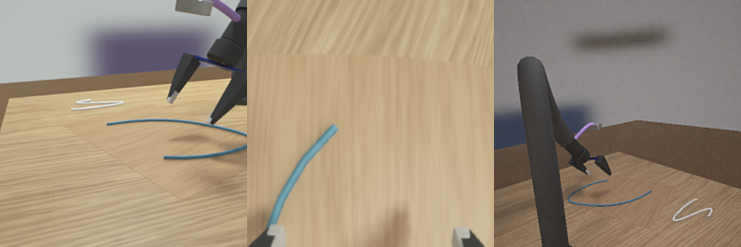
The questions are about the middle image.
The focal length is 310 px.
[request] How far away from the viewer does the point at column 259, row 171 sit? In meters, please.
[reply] approx. 0.238 m
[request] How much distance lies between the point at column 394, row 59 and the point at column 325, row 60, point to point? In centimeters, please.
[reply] approx. 6.1 cm
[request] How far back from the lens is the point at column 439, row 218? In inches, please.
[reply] approx. 9.5 in
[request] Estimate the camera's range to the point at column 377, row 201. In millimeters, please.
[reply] approx. 241 mm
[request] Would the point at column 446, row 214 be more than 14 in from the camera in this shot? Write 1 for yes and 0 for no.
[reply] 0
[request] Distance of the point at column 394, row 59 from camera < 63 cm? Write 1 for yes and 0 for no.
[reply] 1
